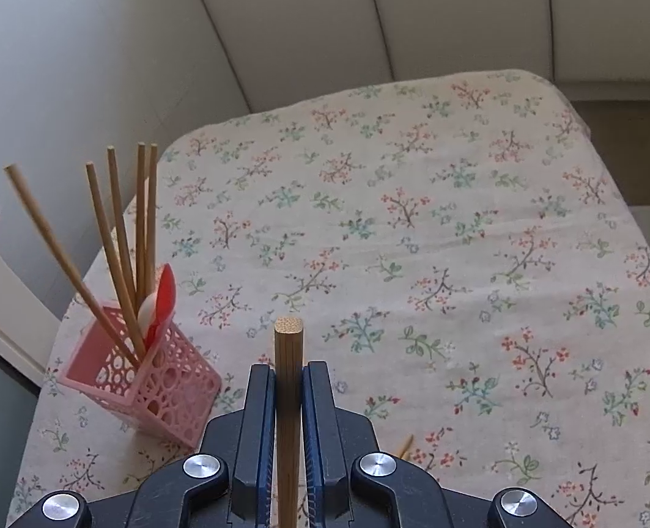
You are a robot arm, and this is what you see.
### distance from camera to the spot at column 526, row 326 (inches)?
13.0 in.

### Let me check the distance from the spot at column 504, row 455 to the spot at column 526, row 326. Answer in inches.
4.1 in.

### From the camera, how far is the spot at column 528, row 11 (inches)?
32.4 in.

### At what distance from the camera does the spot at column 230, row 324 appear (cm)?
41.0 cm.

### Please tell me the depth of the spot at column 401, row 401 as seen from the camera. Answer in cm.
32.3 cm.

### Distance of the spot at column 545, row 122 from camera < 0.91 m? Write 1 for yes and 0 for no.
1

